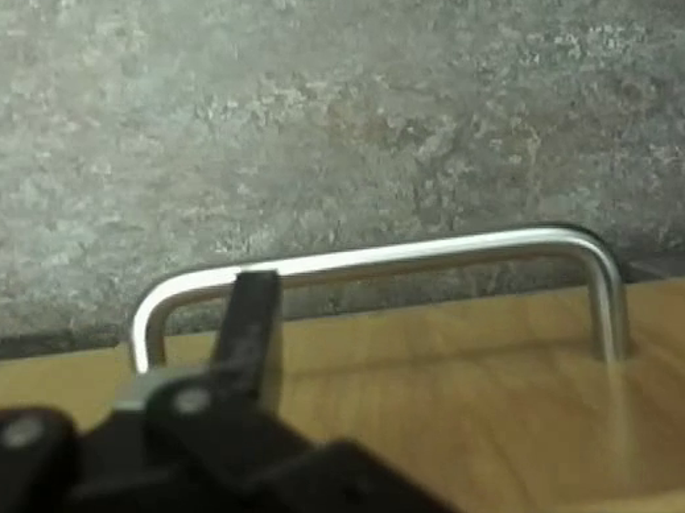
What is the distance between the camera and the spot at pixel column 24, row 86 (centimetres)? Return JSON.
=> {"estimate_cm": 94.4}
Identify whichever of the spot at pixel column 34, row 112 and the spot at pixel column 250, row 344 lies farther from the camera. Return JSON.
=> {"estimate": "spot at pixel column 34, row 112"}
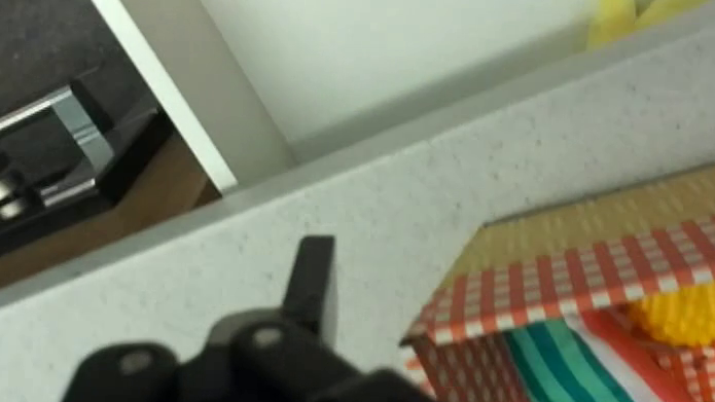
What is the distance between the camera and the striped watermelon plush at column 602, row 374 (centimetres)? Return JSON.
=> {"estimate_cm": 30.4}
Identify whichever of the spot at pixel column 440, row 46 and the spot at pixel column 539, row 215 lies farther from the camera. Return JSON.
=> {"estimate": "spot at pixel column 440, row 46"}
